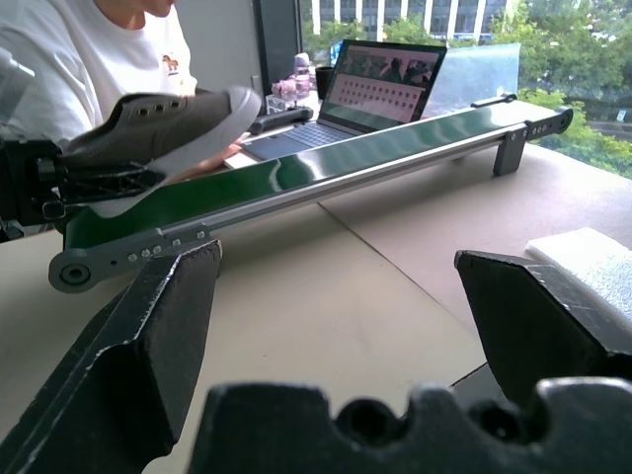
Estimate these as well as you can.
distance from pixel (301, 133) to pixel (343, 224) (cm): 46.8
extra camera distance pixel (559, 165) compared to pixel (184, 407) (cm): 45.8
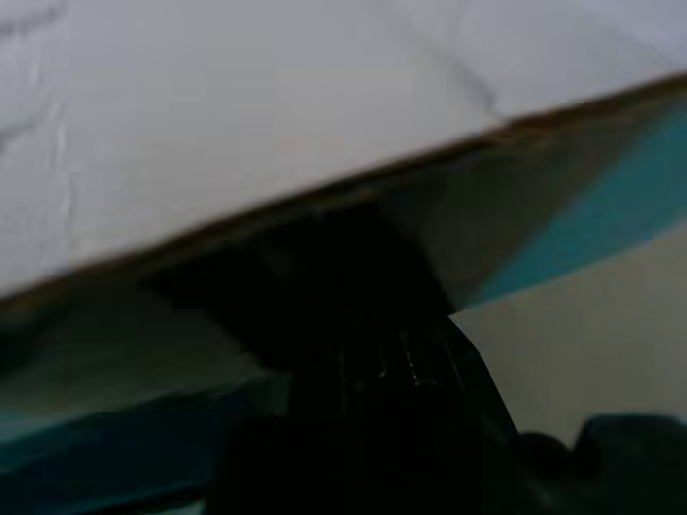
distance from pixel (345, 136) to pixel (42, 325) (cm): 5.6
